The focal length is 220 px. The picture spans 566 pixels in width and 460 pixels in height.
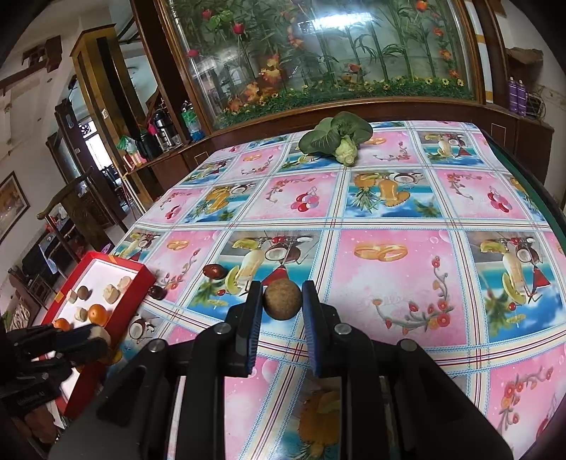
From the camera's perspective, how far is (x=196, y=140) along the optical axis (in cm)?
132.0

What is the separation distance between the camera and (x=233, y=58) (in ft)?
3.177

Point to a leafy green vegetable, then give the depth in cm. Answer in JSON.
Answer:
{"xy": [336, 140], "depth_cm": 32.3}

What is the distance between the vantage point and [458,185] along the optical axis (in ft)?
0.716

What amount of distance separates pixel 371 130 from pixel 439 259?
26.2 cm

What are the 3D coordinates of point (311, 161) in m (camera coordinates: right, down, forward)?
(0.058, -0.136, 0.393)

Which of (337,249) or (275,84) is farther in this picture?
(275,84)

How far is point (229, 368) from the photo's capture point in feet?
0.206

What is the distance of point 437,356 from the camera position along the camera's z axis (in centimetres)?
10.1

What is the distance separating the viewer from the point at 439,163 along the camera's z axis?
10.66 inches

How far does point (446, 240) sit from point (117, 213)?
3.964 meters

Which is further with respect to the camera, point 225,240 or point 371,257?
point 225,240

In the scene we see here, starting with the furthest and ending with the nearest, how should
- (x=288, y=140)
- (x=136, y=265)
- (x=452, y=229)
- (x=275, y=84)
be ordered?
(x=275, y=84), (x=288, y=140), (x=136, y=265), (x=452, y=229)

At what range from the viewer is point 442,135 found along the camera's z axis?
1.019 ft

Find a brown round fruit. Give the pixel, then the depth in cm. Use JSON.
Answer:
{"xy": [282, 299], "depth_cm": 10.7}

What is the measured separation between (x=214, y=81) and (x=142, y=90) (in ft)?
10.787

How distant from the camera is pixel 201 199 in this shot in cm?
40.7

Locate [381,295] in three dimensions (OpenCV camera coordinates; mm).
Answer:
(80, 50, 155)

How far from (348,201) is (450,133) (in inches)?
12.15
